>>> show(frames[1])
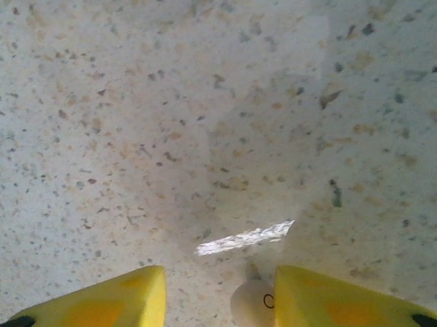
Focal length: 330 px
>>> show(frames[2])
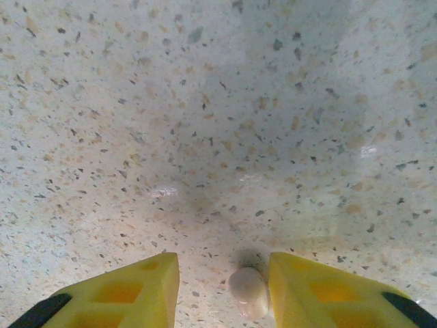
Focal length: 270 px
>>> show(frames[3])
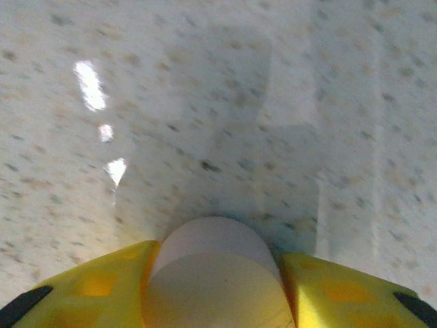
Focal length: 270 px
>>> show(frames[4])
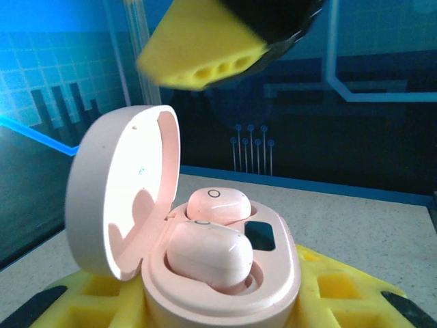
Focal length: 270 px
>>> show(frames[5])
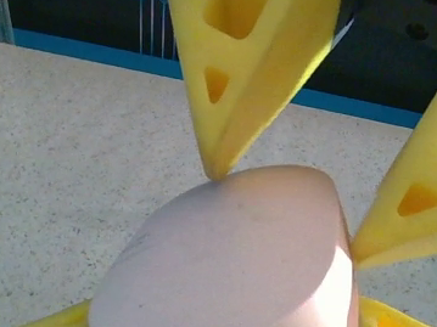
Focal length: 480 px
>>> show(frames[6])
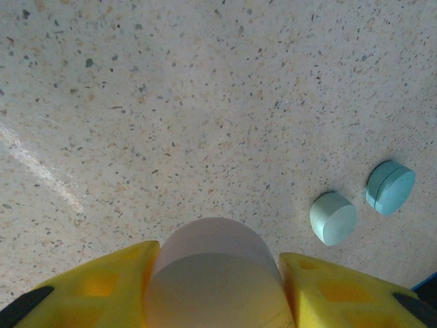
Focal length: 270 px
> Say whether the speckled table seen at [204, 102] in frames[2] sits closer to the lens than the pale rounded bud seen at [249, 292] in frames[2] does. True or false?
True
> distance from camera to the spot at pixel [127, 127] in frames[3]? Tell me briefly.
Close to 8 centimetres.
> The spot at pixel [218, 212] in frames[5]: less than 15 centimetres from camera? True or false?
True
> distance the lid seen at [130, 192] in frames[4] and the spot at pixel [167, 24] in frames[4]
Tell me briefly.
Around 10 centimetres, point to point.
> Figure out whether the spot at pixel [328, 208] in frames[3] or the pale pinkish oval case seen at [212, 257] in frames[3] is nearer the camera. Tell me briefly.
The closer one is the pale pinkish oval case seen at [212, 257] in frames[3].
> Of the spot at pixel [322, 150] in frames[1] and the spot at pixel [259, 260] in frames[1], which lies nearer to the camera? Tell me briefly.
The spot at pixel [322, 150] in frames[1] is the nearer one.
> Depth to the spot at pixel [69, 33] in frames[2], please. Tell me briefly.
The spot at pixel [69, 33] in frames[2] sits about 7 centimetres away.
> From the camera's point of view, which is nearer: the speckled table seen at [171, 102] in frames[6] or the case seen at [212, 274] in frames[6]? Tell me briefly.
The case is closer.
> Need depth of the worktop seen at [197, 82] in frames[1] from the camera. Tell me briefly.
Roughly 8 centimetres from the viewpoint.
